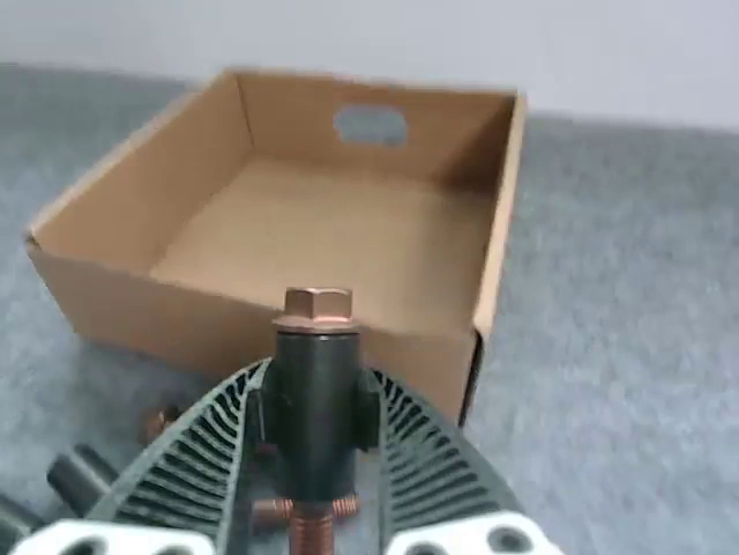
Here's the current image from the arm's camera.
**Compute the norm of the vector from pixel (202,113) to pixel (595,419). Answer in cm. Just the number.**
26.1

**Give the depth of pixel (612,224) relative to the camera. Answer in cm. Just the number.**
30.5

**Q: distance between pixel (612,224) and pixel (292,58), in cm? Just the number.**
28.9

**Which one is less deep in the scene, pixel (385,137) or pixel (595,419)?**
pixel (595,419)

